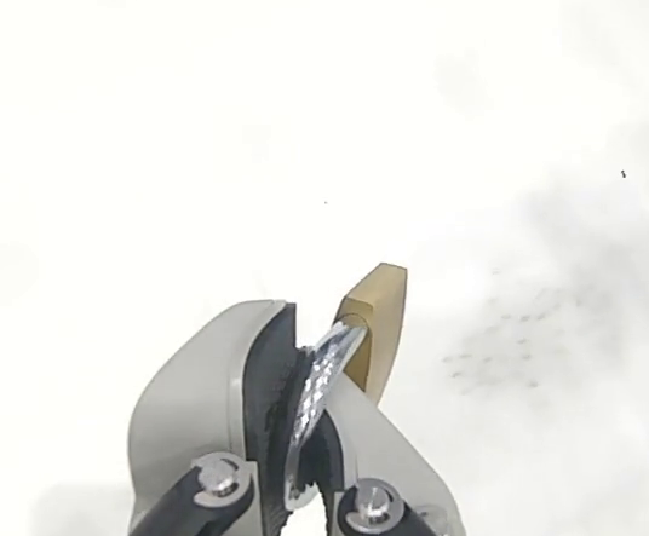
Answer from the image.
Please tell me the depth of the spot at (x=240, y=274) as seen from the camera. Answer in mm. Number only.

313

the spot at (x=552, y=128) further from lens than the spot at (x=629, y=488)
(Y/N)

Y

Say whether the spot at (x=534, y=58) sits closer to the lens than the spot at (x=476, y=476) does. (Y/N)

N

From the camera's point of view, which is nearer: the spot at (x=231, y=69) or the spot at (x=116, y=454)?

spot at (x=116, y=454)

